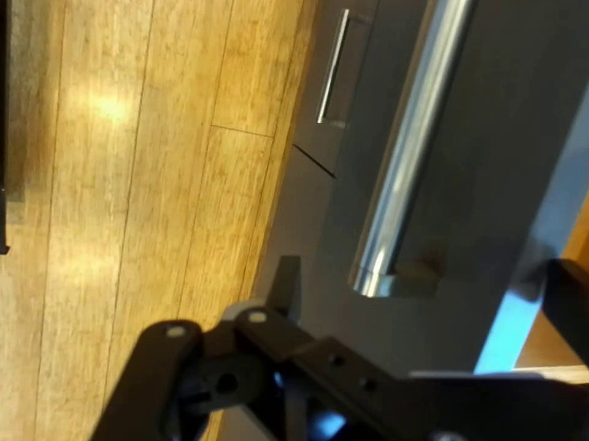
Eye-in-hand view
Input: If you measured from the camera, would the point at (550,392) or the point at (380,62) be closer?
Output: The point at (550,392)
Input: is the point at (296,335) nearer to camera compared to the point at (54,391)
Output: Yes
Input: Looking at this photo, what's the depth of the point at (73,231)?
Output: ~971 mm
